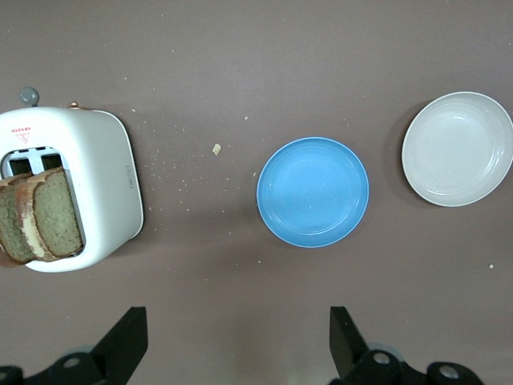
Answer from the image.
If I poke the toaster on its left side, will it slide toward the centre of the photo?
Yes.

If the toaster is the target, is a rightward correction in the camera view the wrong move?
Yes.

